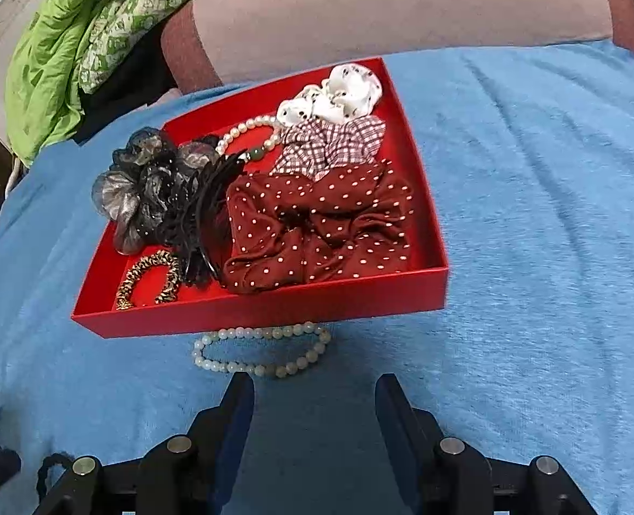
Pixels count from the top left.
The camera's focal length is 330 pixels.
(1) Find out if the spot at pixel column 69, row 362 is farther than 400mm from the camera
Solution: no
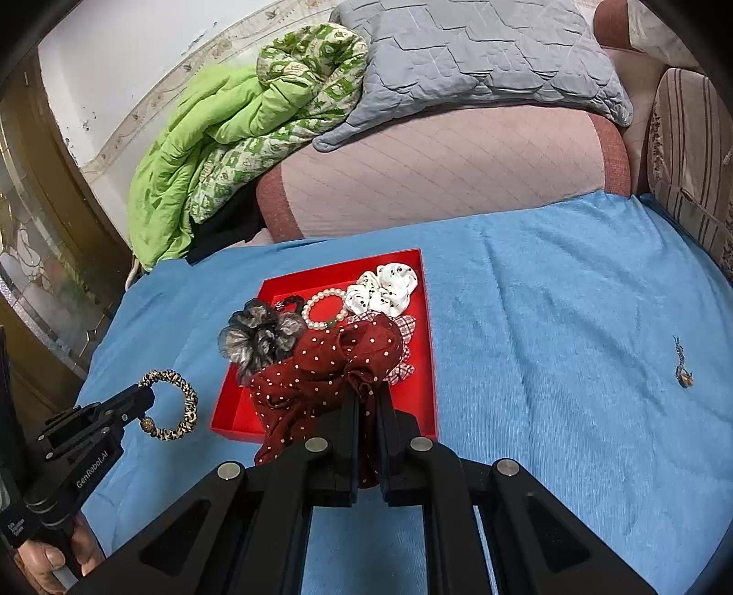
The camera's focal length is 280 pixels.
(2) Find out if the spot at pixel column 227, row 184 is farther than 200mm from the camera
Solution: yes
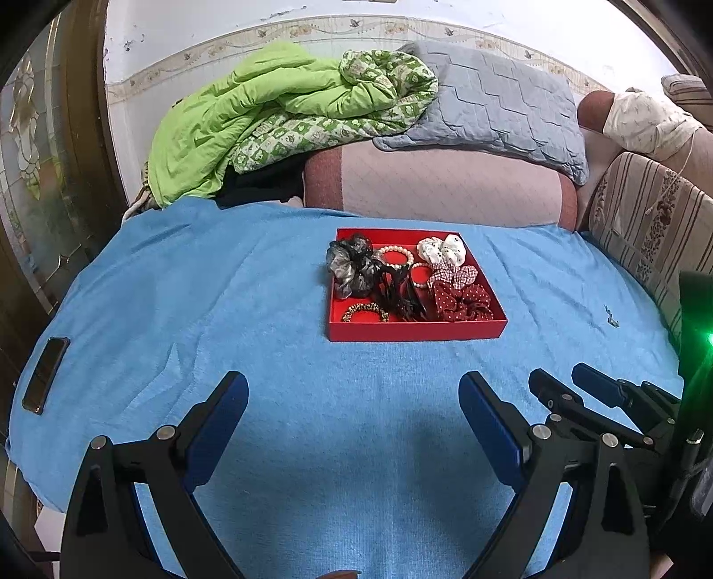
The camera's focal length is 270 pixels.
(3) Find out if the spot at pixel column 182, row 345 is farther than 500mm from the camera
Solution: no
